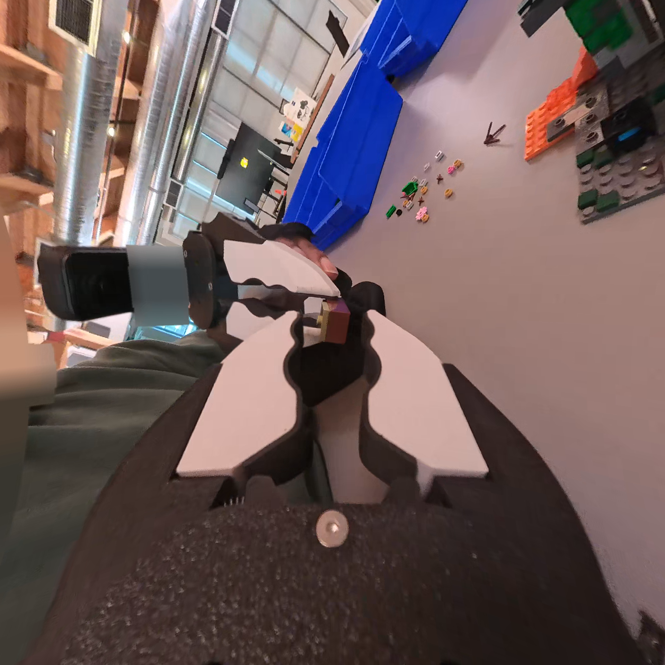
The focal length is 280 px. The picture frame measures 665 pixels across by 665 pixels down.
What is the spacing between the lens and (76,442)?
23.3 centimetres

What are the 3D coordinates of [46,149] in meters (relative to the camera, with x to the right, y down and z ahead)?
(-3.301, -2.117, 3.221)

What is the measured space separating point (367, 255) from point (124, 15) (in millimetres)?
4070

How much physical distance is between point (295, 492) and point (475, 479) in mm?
217

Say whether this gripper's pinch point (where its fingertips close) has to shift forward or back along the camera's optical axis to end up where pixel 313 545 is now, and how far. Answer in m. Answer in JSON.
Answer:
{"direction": "back", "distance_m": 0.097}

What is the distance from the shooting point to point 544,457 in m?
0.132

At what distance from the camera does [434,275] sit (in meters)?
0.253

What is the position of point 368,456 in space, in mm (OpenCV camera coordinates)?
(10, 34, 76)

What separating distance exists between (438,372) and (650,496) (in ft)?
0.305

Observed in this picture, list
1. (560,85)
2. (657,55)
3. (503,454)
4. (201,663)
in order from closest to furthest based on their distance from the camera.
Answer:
(201,663)
(503,454)
(657,55)
(560,85)

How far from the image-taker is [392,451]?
67mm

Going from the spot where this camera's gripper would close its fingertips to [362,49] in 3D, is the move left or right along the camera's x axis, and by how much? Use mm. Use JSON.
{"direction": "right", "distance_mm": 65}

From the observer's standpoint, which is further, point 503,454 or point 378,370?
point 378,370

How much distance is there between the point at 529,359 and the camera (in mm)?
155

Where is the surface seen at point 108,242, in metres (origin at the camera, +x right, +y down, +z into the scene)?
(-3.911, -1.572, 4.881)

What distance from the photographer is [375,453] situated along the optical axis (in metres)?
0.072

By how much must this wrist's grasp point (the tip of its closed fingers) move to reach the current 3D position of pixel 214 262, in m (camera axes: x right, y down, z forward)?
(-0.083, -0.041, 0.053)

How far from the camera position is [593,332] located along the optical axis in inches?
5.28

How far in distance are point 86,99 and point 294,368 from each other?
4.208 meters

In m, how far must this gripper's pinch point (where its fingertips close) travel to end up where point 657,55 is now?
0.229

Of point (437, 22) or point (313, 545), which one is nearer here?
point (313, 545)

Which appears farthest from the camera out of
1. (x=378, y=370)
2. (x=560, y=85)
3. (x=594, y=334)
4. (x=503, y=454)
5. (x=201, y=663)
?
(x=560, y=85)

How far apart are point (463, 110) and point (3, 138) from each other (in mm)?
4709

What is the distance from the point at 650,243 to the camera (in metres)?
0.128

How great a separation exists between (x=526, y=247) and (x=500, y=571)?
0.640ft

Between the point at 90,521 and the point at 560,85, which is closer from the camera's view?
the point at 90,521

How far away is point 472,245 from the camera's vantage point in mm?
226
